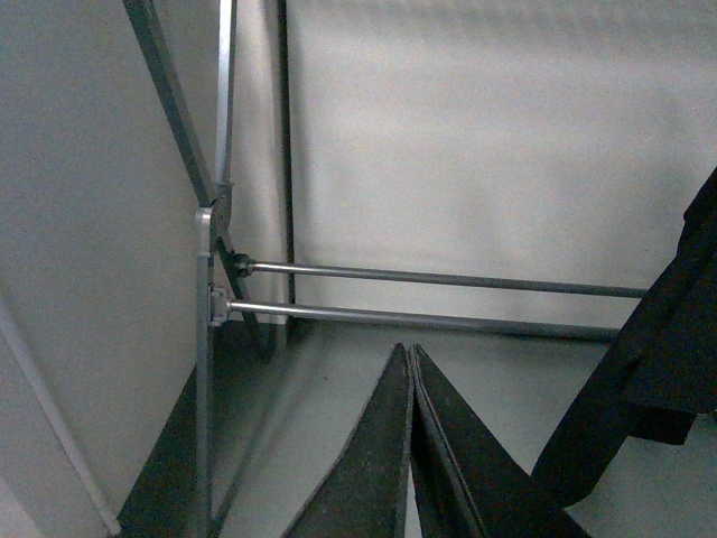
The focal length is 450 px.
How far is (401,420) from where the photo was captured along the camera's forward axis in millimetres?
76

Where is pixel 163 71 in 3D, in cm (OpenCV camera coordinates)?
(-27.1, -28.4, 61.7)

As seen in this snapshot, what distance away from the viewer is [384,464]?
2.68 inches

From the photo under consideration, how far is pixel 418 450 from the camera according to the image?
83 millimetres

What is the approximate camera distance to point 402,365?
0.09 metres

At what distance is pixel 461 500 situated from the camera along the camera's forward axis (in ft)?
0.21

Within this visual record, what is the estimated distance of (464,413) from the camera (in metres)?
0.08

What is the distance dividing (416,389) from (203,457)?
3.418ft

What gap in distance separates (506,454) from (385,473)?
2.0cm

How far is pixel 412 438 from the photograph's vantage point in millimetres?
84

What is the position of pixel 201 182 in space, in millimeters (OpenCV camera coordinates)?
(-281, -167, 798)

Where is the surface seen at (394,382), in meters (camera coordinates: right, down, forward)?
(0.007, 0.020, 0.084)

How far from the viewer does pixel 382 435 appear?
0.07 meters

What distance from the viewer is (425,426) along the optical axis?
0.255 ft

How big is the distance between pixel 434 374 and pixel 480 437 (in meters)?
0.02
